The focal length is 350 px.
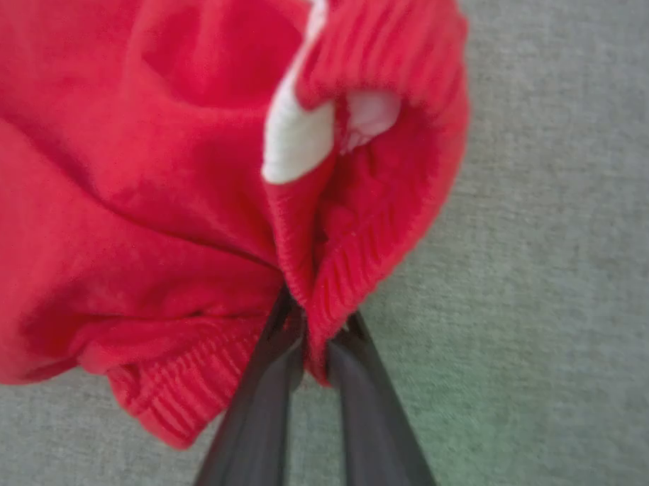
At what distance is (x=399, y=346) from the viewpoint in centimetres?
10.2

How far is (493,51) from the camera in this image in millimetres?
111

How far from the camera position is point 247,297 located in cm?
9.7

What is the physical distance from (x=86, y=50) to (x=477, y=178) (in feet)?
0.426

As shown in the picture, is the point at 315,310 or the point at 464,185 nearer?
the point at 315,310

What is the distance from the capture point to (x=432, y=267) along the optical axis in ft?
0.339

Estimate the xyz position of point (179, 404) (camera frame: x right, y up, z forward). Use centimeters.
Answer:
(-3.7, -4.1, 8.7)

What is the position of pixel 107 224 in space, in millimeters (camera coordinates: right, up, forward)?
(-54, 5, 86)

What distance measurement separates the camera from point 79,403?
10.5cm

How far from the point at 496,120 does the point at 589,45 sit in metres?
0.042

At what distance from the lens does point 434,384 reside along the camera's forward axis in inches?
3.99

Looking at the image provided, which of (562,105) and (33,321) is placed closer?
(33,321)

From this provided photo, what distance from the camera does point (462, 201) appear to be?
10.5 centimetres

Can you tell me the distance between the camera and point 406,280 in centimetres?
10.3

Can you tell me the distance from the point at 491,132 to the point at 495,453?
0.094 m

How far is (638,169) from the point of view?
106 mm

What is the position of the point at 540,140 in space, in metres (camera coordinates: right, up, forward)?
(0.066, 0.031, 0.107)

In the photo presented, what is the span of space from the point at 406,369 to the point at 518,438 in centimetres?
3.7

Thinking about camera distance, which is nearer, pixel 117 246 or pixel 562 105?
pixel 117 246

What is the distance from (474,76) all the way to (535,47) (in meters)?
0.023

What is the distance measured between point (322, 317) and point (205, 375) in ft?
0.117
